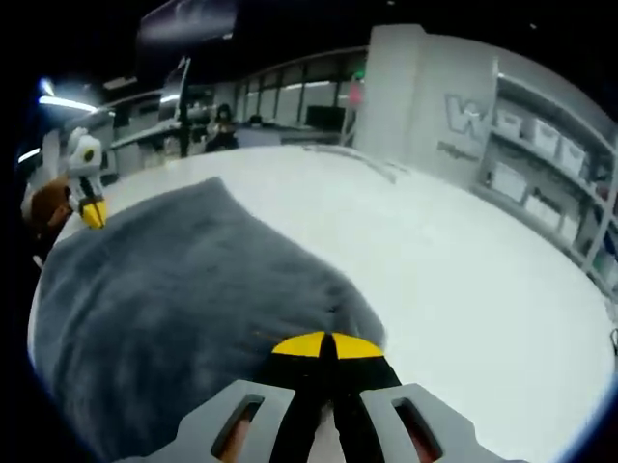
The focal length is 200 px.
I'm trying to figure out if pixel x=407, y=283 or pixel x=266, y=353 is closer to the camera. Which?

pixel x=266, y=353

Please tell me the depth of pixel x=412, y=154 as seen from the camera. I need it in cm.

about 218.0 cm

Pixel x=427, y=354 — depth, in cm?

about 11.7 cm

How far is pixel x=427, y=354 from pixel x=407, y=283, in cm?

about 7.8 cm

how far away is pixel x=476, y=137 from the camera in this shot
I need it in cm.

about 159.2 cm

